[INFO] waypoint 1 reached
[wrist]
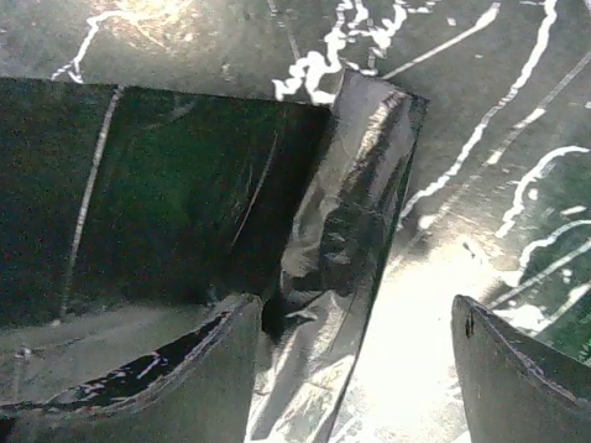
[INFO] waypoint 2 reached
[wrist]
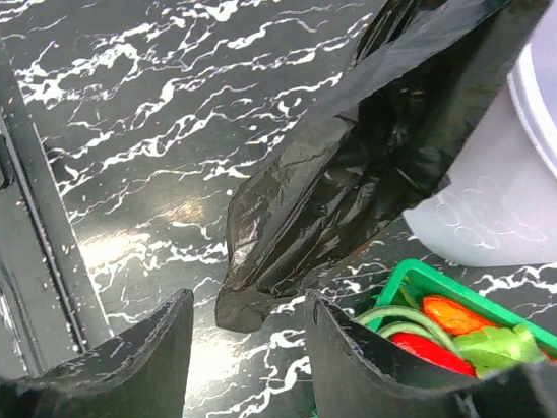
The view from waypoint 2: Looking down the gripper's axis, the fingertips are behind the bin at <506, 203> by 13.5 centimetres.
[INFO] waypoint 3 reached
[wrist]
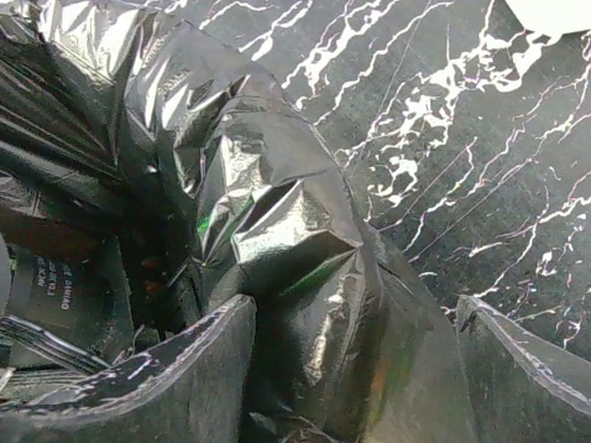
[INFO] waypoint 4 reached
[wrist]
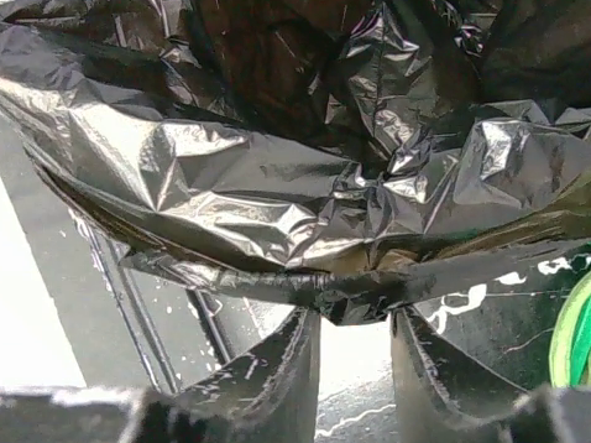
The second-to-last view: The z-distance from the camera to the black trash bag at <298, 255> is 14.0 centimetres.
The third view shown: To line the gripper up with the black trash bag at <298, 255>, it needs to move 1.7 centimetres to the left.
